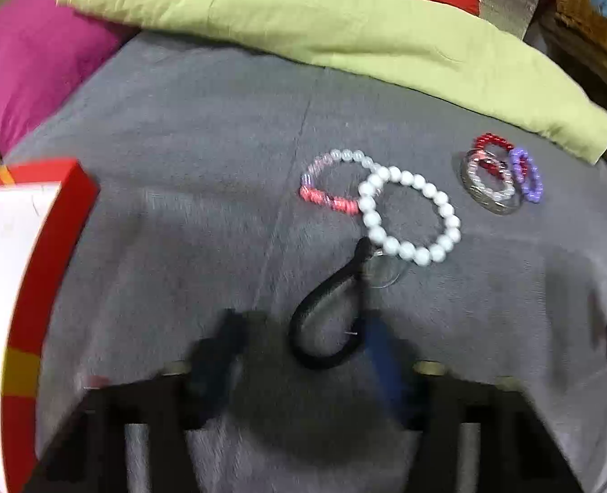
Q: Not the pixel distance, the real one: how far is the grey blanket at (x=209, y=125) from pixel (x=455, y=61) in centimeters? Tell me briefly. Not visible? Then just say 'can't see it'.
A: Straight-line distance, the grey blanket at (x=209, y=125) to pixel (x=455, y=61): 28.3 centimeters.
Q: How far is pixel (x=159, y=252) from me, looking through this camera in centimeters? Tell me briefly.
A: From the viewpoint of this photo, pixel (x=159, y=252) is 13.4 centimeters away.
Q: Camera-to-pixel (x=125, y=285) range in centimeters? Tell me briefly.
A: Measured from the camera, pixel (x=125, y=285) is 12.1 centimeters away.
